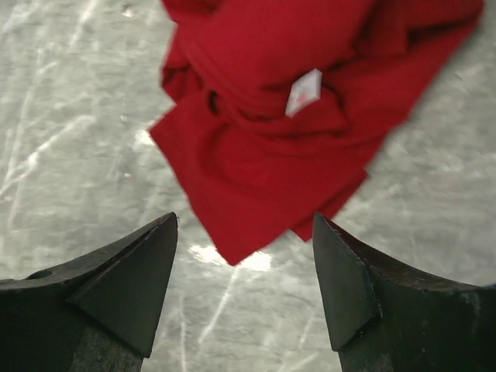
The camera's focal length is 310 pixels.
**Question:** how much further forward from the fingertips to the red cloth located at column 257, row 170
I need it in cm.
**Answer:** 8.3 centimetres

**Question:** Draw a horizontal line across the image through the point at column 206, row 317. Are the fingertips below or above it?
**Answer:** above

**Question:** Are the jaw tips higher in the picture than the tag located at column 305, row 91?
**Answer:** nope

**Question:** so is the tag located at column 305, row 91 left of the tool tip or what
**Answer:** nope

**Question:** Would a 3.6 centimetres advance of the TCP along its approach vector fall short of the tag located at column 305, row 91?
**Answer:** yep

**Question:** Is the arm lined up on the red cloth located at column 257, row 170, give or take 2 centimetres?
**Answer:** nope

